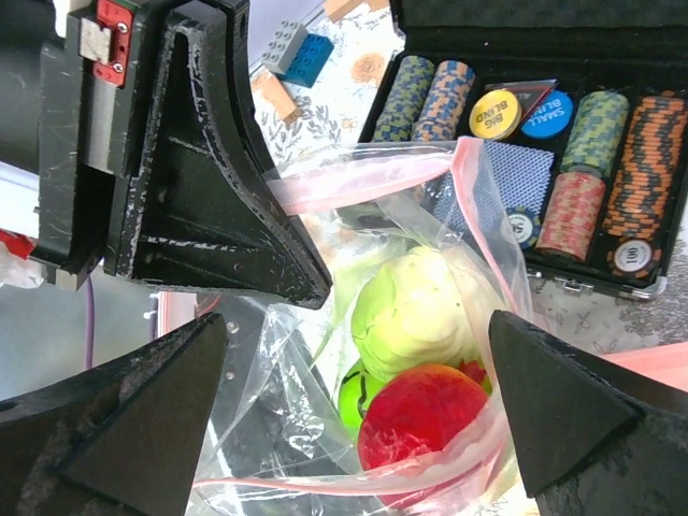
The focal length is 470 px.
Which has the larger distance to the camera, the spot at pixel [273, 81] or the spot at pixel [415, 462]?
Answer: the spot at pixel [273, 81]
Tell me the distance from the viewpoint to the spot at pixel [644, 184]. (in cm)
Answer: 35.0 centimetres
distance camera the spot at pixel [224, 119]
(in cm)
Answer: 14.4 centimetres
